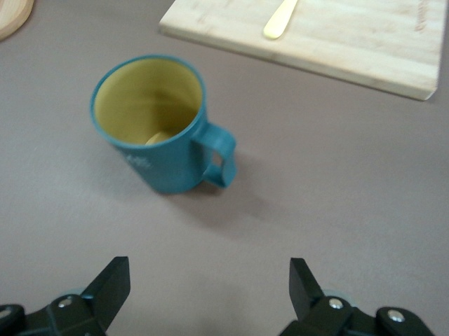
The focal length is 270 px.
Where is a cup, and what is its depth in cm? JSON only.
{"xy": [149, 112], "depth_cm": 25.7}
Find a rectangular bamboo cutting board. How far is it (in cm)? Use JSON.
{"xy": [382, 45], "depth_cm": 31.2}
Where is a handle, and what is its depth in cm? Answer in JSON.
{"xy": [214, 138], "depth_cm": 19.1}
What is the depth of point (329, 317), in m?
0.096
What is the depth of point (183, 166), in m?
0.215
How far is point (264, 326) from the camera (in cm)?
21.1
